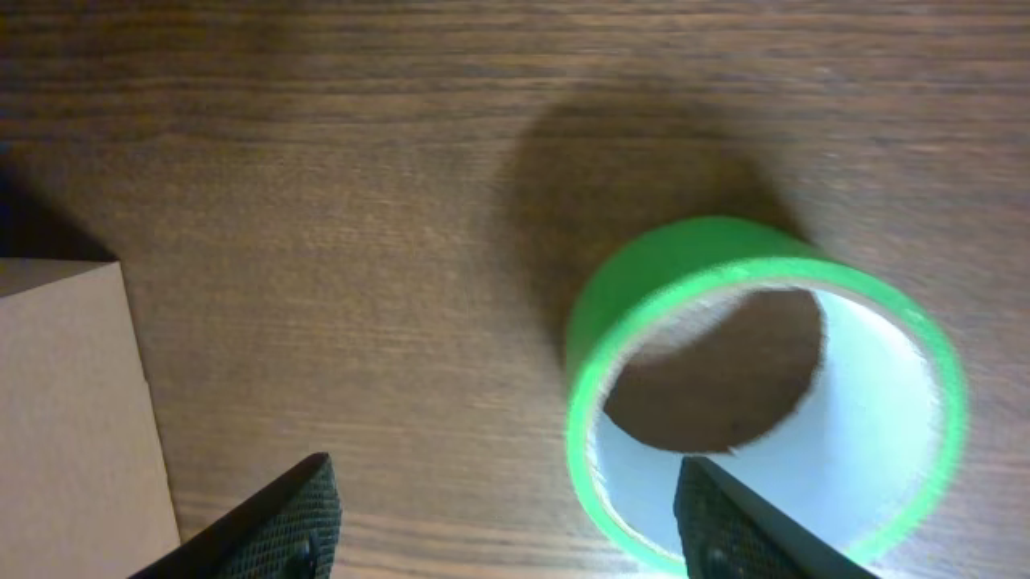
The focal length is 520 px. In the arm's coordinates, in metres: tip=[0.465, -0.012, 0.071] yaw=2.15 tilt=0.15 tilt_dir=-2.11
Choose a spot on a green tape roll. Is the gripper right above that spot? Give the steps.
Green tape roll: pixel (702, 258)
Spot straight below the gripper: (527, 325)
Error right in the image ≈ 0.042 m
Error up in the image ≈ 0.032 m
Image right, in the arm's axes = (cos(yaw), sin(yaw)) = (cos(2.15), sin(2.15)) = (-0.547, 0.837)
Image up, in the arm's axes = (-sin(yaw), cos(yaw)) = (-0.837, -0.547)
Move = error right × image right + error up × image up = 0.042 × (-0.547, 0.837) + 0.032 × (-0.837, -0.547) = (-0.050, 0.018) m
Goal = tip + move = (0.465, -0.012) + (-0.050, 0.018) = (0.415, 0.006) m
Distance to move = √((-0.050)² + 0.018²) = 0.053 m
Lined up (within 0.02 m)? 0.053 ≥ 0.02, so no
